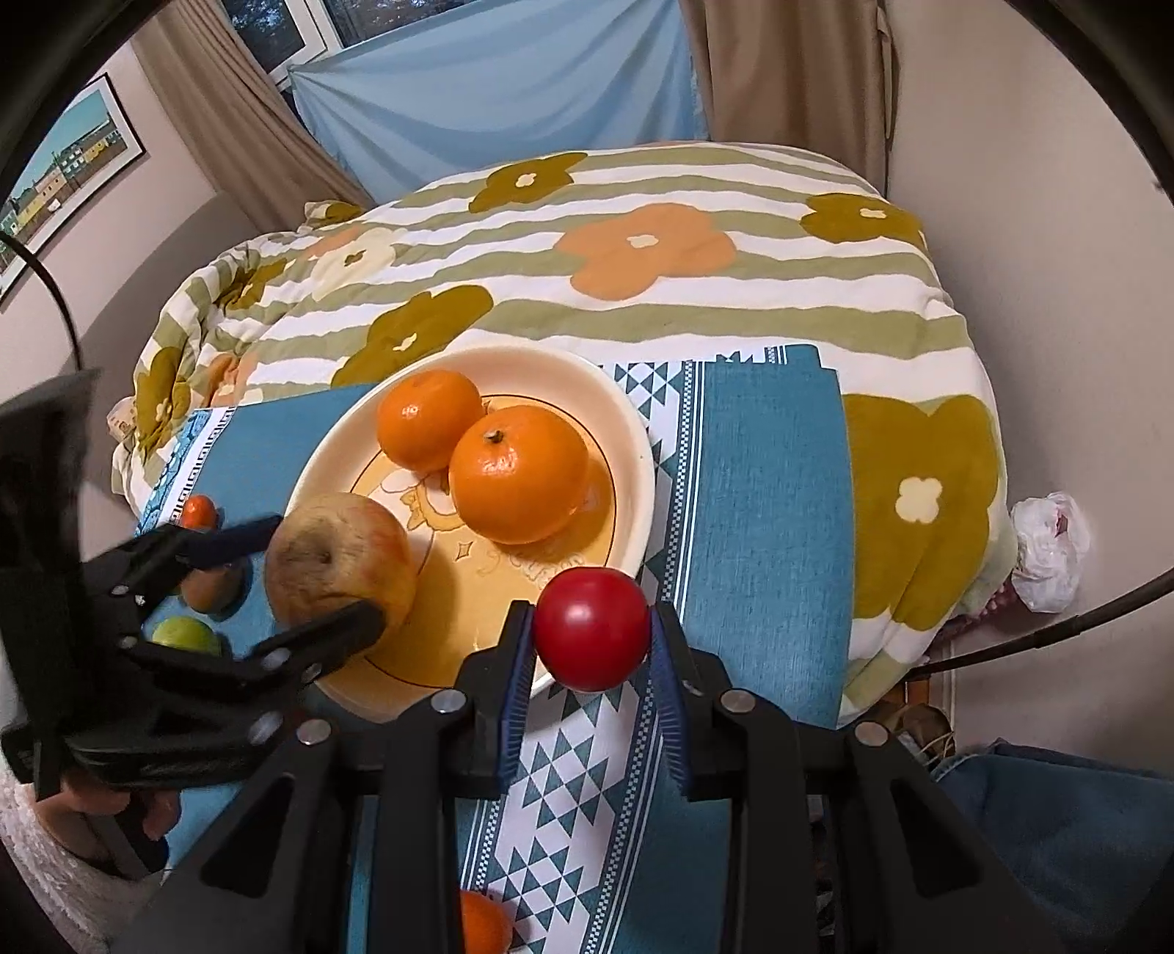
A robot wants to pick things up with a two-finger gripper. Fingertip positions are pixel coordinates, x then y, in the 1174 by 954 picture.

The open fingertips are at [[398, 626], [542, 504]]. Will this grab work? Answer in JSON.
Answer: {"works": false, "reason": "finger_hits_object"}

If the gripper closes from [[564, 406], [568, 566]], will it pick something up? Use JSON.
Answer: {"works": true}

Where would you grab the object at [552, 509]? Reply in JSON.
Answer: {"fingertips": [[448, 542], [602, 431]]}

